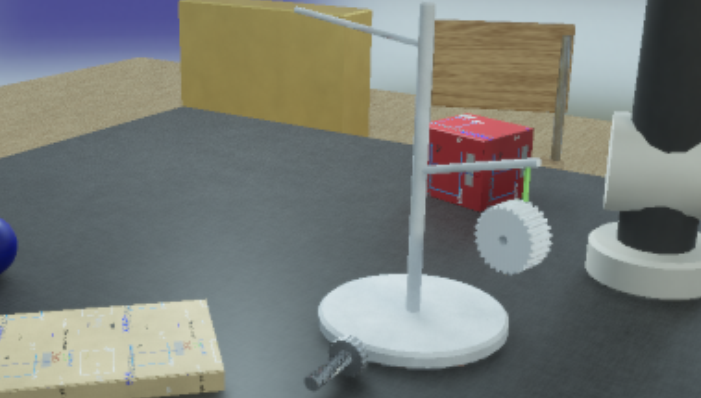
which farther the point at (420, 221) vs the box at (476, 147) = box at (476, 147)
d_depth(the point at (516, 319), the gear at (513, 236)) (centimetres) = 13.4
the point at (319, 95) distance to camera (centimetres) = 221.7
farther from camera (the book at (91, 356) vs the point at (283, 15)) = point at (283, 15)
